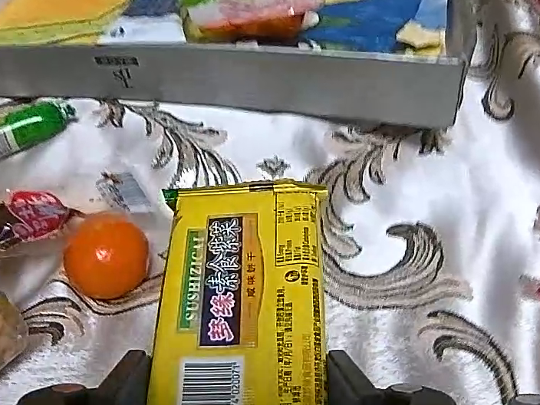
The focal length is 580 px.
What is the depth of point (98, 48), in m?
0.27
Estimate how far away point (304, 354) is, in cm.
14.1
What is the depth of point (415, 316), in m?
0.20
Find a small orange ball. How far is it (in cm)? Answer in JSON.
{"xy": [109, 249], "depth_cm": 21.3}
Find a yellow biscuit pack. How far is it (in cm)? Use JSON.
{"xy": [237, 377], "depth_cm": 13.8}
